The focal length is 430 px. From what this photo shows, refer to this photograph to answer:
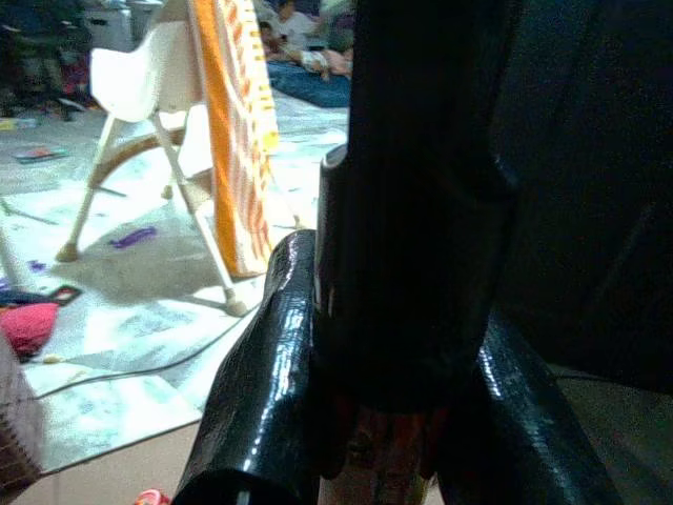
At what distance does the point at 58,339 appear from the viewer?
1.089 meters

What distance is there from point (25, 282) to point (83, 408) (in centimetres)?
45.8

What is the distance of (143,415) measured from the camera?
93.7cm

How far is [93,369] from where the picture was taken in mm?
1021

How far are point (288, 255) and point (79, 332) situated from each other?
4.085ft

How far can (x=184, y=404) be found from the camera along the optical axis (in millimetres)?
965

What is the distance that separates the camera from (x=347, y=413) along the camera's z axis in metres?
0.061

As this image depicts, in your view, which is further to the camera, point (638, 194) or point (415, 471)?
point (638, 194)

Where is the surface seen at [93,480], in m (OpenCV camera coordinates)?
(-0.476, 0.436, 0.820)

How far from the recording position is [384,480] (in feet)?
0.221

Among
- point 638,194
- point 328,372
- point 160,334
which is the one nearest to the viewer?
point 328,372

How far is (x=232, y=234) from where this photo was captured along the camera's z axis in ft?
4.038

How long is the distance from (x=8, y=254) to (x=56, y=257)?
0.253 m

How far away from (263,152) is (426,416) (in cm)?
128.3

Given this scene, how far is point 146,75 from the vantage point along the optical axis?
1003mm

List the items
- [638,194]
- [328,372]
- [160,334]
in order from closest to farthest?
1. [328,372]
2. [638,194]
3. [160,334]

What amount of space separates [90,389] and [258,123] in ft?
2.577

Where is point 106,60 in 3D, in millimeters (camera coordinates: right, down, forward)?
(-564, -459, 1027)

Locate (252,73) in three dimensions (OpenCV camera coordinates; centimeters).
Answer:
(-23.6, -47.3, 113.8)

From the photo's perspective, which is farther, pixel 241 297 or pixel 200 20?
pixel 241 297

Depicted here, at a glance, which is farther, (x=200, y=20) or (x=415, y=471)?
(x=200, y=20)

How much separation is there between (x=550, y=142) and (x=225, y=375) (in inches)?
37.66

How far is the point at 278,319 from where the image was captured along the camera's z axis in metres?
0.064
